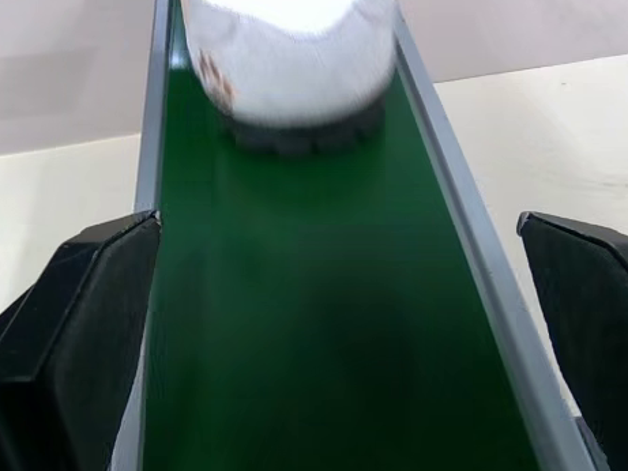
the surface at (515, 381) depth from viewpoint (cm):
10.6
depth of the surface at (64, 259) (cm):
7.4
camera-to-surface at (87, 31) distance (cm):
30.6
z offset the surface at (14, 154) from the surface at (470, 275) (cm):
13.3
